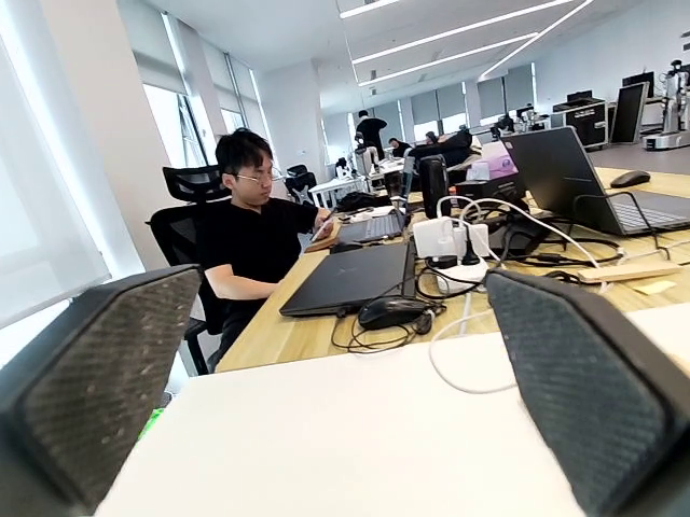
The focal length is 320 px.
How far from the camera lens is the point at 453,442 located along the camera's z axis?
29.7 centimetres

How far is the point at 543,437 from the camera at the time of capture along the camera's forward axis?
0.07 meters

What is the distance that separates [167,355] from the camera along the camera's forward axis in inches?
3.06

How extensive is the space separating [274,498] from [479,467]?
17.8 centimetres

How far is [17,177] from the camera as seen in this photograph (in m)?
1.18

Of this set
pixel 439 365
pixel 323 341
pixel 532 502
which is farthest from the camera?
pixel 323 341

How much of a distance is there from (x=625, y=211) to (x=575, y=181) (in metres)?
0.18

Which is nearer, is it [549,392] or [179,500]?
[549,392]

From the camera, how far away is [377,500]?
0.868 feet

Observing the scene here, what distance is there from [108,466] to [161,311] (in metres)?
0.03

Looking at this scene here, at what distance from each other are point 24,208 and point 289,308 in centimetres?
123.3

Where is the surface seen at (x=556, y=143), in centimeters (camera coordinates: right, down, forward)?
(43.3, -24.8, 66.2)

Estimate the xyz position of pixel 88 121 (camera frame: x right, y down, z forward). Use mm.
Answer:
(-935, -535, 1200)

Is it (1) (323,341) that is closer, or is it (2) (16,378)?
(2) (16,378)

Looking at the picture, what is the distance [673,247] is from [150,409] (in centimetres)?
77.4

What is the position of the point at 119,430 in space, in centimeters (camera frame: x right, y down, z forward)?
(-4.3, 3.2, 6.3)

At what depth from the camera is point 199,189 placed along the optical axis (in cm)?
123.6

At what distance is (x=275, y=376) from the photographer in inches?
18.35

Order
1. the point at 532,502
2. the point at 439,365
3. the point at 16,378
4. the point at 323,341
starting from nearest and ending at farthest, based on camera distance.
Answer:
the point at 16,378
the point at 532,502
the point at 439,365
the point at 323,341

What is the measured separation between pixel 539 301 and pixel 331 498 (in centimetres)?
28.6

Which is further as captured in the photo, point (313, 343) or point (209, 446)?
point (313, 343)

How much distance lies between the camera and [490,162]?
1130 mm

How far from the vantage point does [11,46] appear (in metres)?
1.11
